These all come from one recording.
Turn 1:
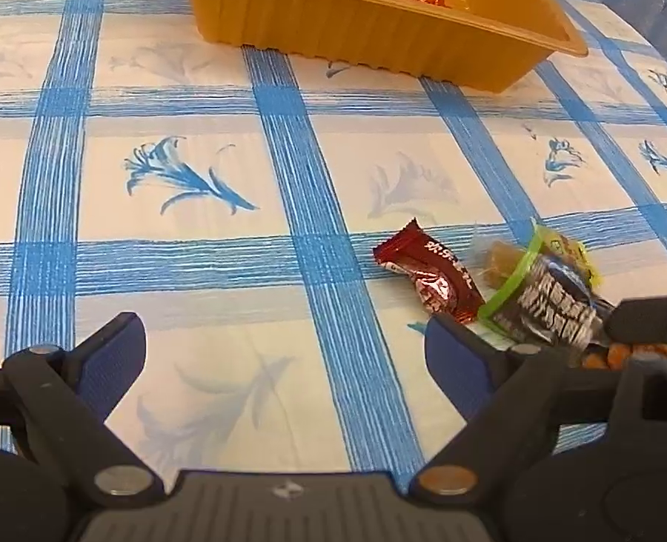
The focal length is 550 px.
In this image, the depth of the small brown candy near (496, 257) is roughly 25.1 cm.
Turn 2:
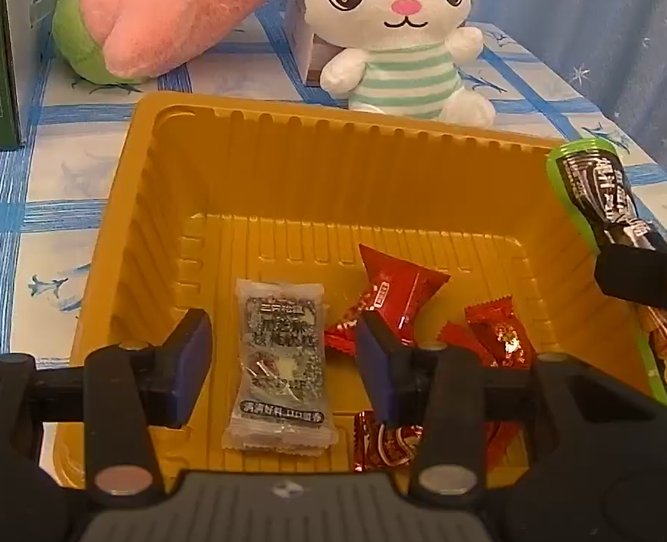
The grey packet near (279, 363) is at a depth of 23.9 cm.
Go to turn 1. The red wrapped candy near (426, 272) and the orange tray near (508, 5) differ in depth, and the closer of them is the red wrapped candy.
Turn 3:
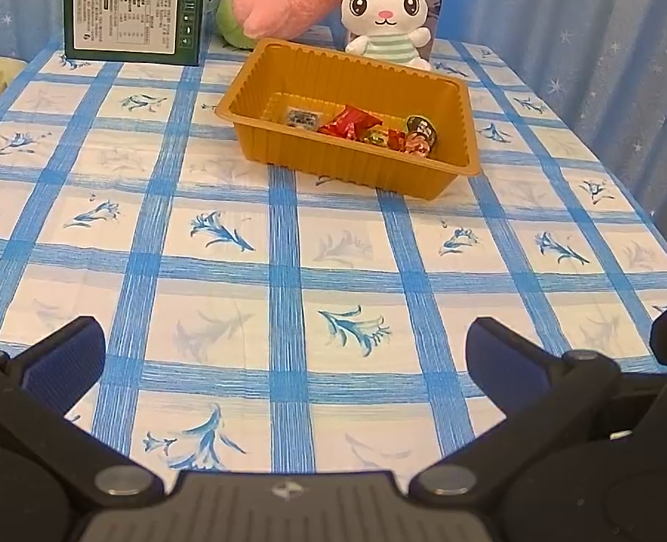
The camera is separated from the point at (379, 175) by 57.1 cm.
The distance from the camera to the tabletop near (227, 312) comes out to 43.5 cm.
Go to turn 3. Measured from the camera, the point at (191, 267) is 46.1 cm away.
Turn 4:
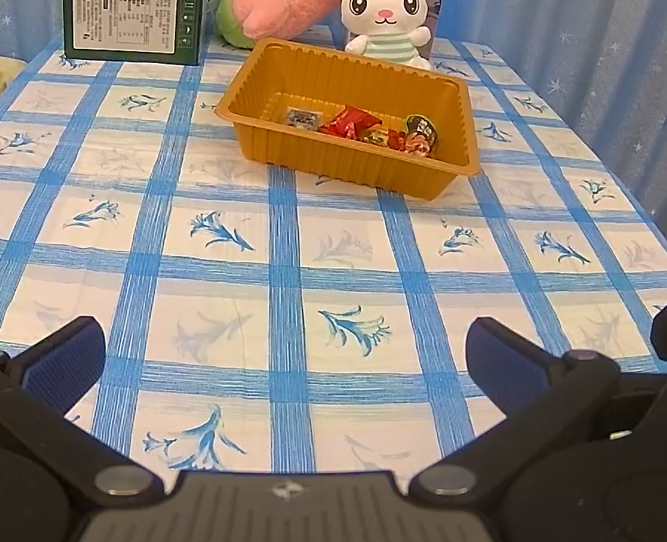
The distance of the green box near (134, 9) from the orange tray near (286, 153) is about 33.4 cm.
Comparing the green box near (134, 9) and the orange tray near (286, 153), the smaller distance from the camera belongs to the orange tray.
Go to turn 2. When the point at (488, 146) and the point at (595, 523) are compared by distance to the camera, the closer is the point at (595, 523).
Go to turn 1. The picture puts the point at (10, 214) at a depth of 21.3 cm.
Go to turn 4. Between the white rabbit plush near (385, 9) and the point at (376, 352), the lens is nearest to the point at (376, 352).
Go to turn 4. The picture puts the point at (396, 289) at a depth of 48.6 cm.
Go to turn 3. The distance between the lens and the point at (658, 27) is 91.8 cm.
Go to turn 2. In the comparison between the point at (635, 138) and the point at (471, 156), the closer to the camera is the point at (471, 156).
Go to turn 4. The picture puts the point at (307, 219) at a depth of 53.3 cm.
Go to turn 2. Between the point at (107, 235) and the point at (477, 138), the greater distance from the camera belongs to the point at (477, 138).
